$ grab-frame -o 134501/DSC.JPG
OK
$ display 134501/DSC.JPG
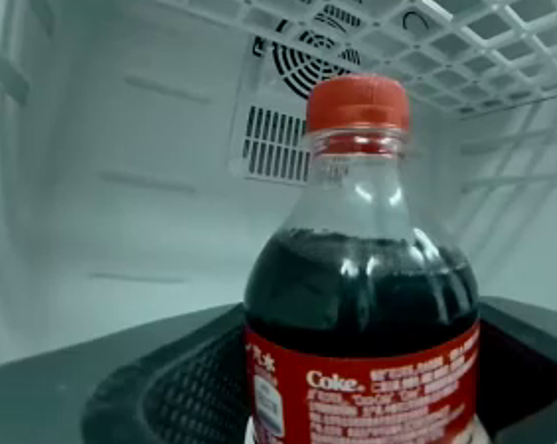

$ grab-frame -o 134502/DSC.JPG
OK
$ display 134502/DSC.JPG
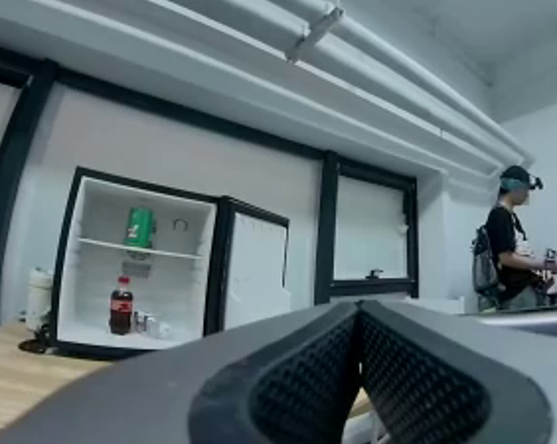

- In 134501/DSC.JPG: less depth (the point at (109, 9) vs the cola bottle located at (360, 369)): cola bottle located at (360, 369)
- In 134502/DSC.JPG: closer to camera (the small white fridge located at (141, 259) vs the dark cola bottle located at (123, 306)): dark cola bottle
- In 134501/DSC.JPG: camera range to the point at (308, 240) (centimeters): 10.0
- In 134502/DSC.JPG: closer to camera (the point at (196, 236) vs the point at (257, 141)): point at (196, 236)
